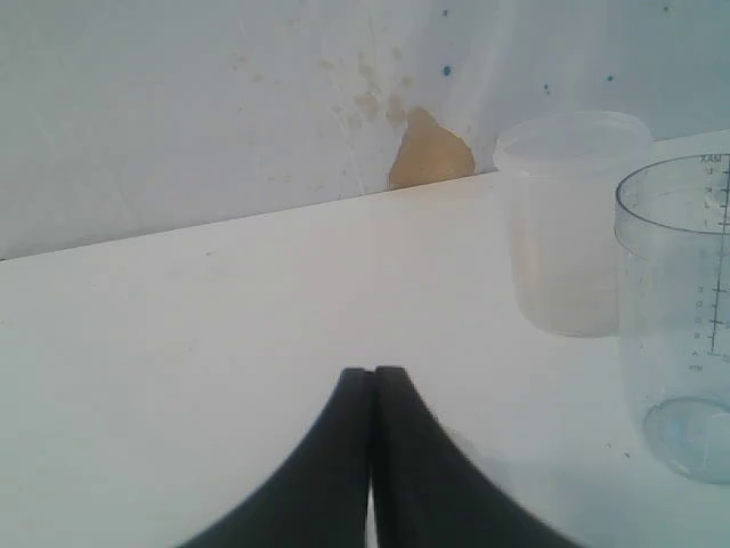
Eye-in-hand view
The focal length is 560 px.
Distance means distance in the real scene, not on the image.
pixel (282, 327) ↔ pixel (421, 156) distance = 298 mm
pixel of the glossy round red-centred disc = Not in frame
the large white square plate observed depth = Not in view
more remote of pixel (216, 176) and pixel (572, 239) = Pixel (216, 176)
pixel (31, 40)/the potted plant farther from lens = Not visible
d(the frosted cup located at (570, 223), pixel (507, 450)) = 146 mm
